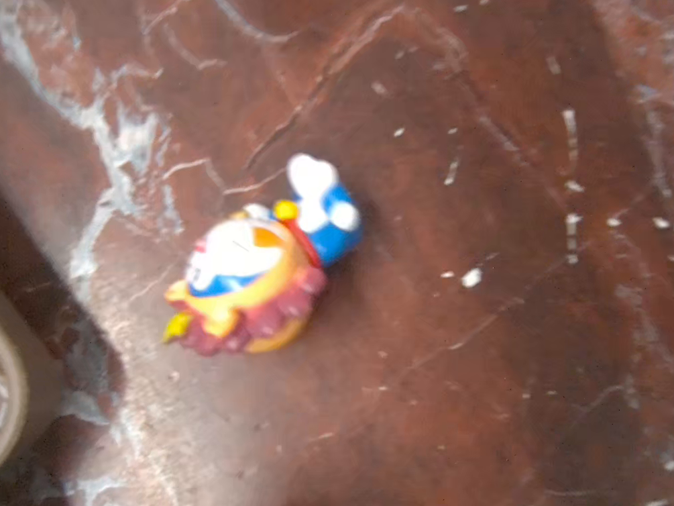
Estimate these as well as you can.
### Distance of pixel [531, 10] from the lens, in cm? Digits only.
14.2

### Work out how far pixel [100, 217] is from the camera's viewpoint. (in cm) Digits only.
12.8

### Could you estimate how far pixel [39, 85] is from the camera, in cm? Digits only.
13.7

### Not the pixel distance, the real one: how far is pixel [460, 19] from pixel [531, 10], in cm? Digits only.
2.2

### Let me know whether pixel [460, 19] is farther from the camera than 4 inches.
Yes.

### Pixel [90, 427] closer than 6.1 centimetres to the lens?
No.

